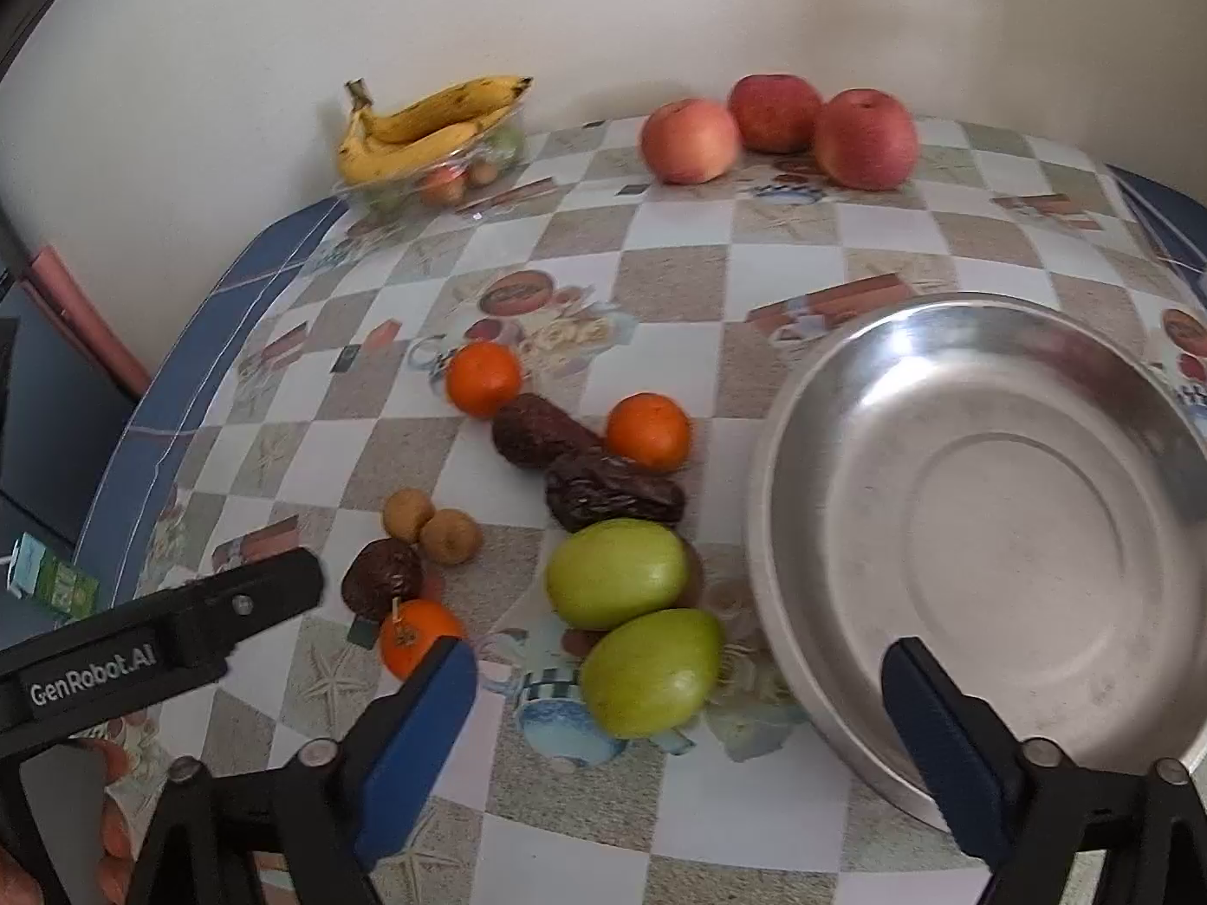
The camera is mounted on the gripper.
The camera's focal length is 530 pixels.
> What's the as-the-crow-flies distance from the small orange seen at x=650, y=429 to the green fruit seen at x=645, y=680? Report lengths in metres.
~0.097 m
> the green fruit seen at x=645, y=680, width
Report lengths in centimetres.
~4.6 cm
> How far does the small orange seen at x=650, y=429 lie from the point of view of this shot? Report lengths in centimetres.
~20.8 cm
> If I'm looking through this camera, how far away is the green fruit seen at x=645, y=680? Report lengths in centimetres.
~15.6 cm
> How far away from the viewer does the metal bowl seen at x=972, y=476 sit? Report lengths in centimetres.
~20.4 cm
